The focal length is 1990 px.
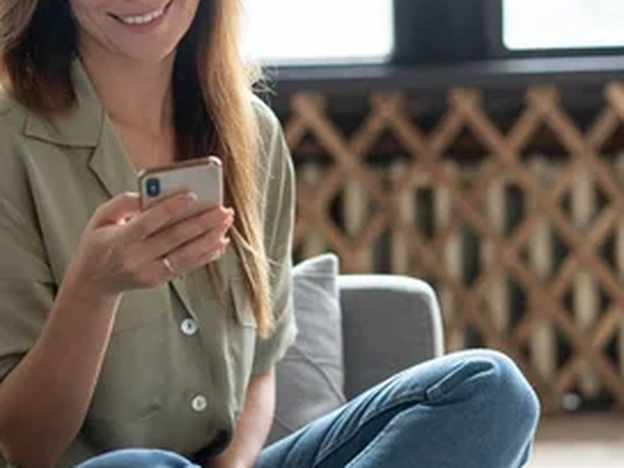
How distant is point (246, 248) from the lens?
182 cm

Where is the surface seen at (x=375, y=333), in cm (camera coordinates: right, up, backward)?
(7, -11, -219)

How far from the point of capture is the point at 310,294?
84.9 inches

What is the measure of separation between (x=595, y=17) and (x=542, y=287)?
2.08ft

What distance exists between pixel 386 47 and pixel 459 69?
0.31 meters

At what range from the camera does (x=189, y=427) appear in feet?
5.75

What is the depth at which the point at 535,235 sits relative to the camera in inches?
164

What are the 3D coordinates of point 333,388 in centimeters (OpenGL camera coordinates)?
(2, -16, -211)

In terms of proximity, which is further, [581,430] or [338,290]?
[581,430]

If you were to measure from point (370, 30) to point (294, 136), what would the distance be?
362 mm

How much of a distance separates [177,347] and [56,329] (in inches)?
7.4

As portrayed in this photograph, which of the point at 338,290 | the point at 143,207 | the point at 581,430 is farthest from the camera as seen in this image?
the point at 581,430

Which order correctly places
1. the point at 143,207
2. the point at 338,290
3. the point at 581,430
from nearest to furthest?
1. the point at 143,207
2. the point at 338,290
3. the point at 581,430

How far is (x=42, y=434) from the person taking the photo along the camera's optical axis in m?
1.62

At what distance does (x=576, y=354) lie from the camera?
13.6 feet

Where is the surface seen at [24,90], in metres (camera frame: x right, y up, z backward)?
(-0.25, 0.13, -1.75)

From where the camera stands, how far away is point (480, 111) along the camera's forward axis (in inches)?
162

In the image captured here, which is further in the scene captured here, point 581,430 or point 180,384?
point 581,430

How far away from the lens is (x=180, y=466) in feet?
5.07

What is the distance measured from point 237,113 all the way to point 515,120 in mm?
2434

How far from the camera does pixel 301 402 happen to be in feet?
6.84

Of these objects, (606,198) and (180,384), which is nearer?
(180,384)

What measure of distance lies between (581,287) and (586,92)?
1.35 feet
